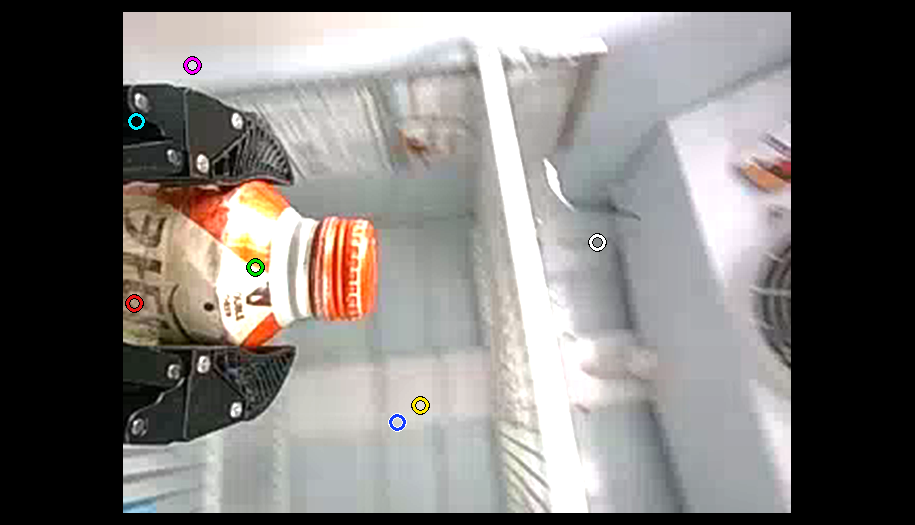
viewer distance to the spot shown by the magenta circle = 33.7 cm
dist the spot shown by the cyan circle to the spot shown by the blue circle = 52.4 cm
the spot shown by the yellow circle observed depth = 58.1 cm
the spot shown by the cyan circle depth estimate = 11.3 cm
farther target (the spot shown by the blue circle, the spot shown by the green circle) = the spot shown by the blue circle
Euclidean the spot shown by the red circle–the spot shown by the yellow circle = 47.5 cm
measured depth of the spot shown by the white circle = 64.9 cm
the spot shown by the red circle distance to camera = 14.1 cm
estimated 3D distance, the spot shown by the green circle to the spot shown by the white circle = 56.9 cm
